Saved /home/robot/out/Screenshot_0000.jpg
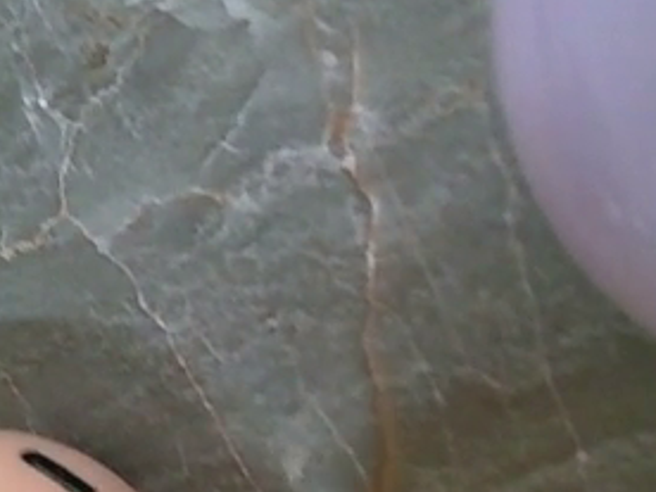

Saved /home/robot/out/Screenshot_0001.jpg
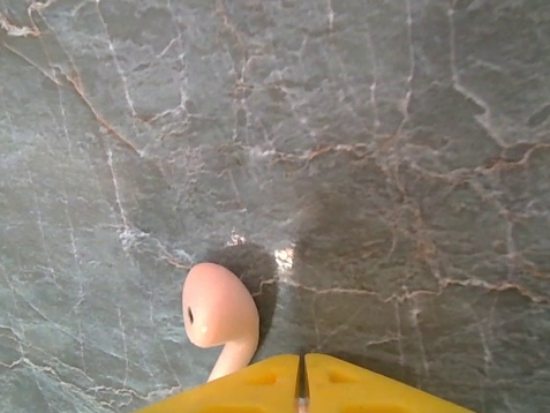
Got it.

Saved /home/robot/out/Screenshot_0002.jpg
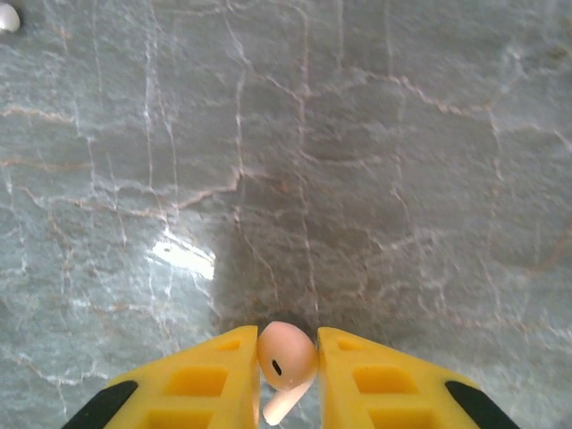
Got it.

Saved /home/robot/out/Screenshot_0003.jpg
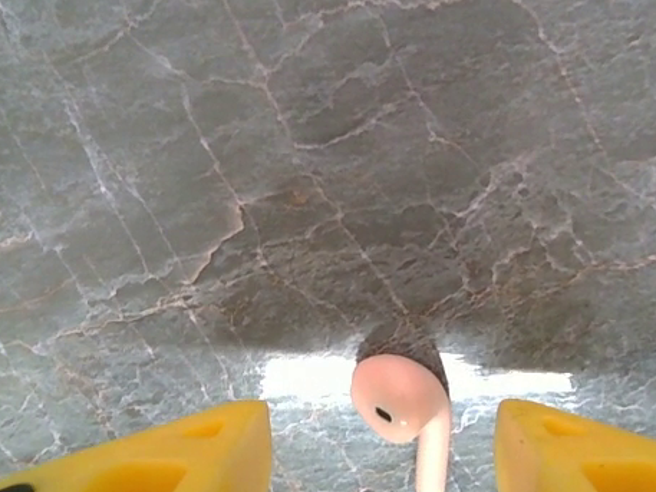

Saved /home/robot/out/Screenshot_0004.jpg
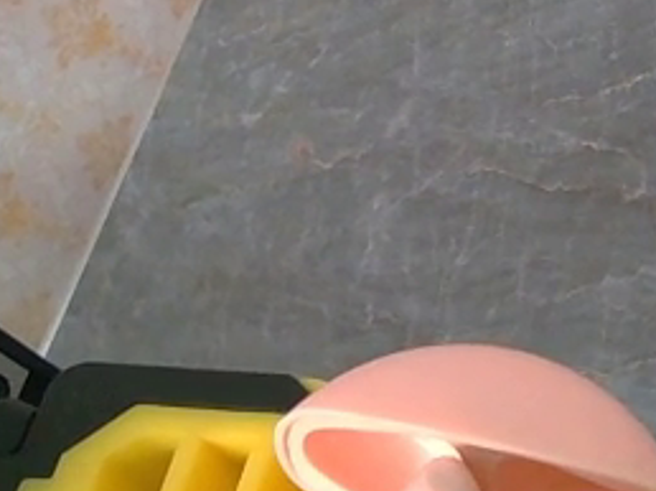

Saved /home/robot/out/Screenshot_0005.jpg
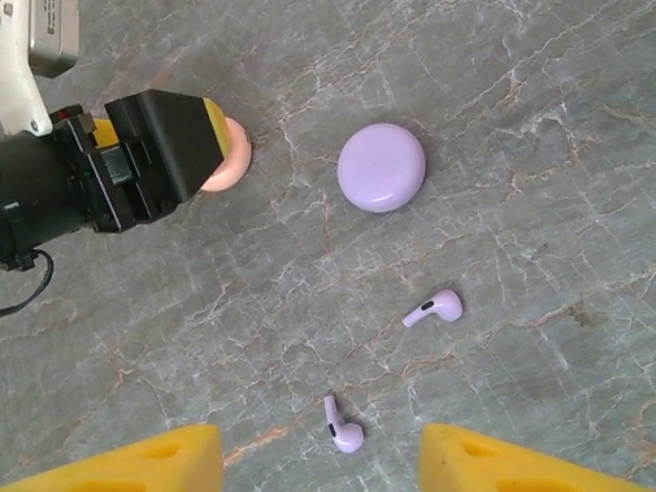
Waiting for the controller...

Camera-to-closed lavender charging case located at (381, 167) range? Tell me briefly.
Estimated at 27.4 cm.

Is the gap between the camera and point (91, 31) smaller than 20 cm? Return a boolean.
False

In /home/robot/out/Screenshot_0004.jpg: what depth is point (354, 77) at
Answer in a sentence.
That's 55.3 cm.

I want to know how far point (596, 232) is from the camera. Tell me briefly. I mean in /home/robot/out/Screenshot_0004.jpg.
40.3 cm.

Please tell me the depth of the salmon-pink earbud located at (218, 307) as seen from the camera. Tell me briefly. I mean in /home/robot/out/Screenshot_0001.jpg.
Roughly 8.5 cm.

